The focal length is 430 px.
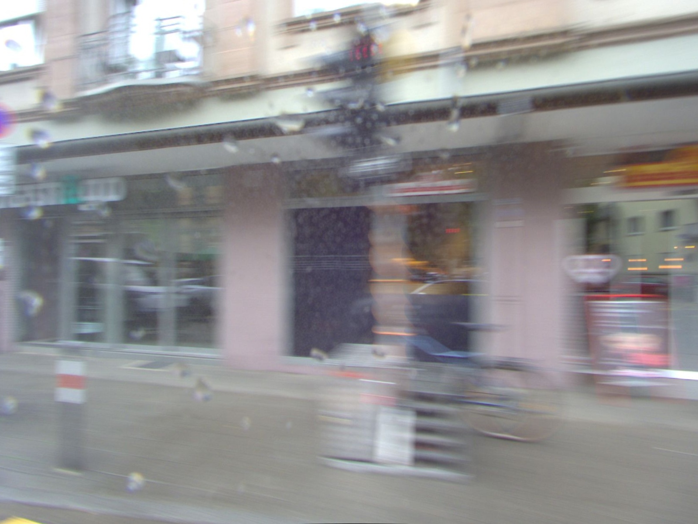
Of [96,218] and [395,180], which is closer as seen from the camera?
[395,180]

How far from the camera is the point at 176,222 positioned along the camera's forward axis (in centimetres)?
708

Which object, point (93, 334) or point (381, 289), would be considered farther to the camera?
point (93, 334)

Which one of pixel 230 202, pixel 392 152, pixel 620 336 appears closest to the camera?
pixel 392 152

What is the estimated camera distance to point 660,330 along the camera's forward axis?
473 centimetres

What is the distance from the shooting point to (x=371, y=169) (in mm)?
3117

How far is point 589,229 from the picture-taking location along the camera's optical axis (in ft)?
50.7

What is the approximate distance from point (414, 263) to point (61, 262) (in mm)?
7027

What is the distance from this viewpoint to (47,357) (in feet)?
23.9

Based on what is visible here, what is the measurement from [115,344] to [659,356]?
776cm

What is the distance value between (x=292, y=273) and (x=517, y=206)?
3.17m

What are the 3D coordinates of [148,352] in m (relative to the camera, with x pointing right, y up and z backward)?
(-3.26, -1.41, -6.97)

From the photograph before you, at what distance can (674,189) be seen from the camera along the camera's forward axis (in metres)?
5.39

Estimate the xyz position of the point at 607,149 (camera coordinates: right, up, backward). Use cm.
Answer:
(333, 138, -551)

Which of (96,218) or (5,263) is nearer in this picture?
(96,218)

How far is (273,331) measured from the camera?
628cm

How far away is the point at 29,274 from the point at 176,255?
3.36 meters

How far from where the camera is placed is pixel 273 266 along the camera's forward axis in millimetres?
6327

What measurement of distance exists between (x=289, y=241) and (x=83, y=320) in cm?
549

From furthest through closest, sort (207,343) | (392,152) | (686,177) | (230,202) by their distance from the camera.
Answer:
(207,343)
(230,202)
(686,177)
(392,152)

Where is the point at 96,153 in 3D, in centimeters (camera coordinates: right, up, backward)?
(-352, 145, -602)

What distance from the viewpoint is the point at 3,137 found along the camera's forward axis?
468cm

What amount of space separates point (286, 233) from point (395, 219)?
3.05 metres
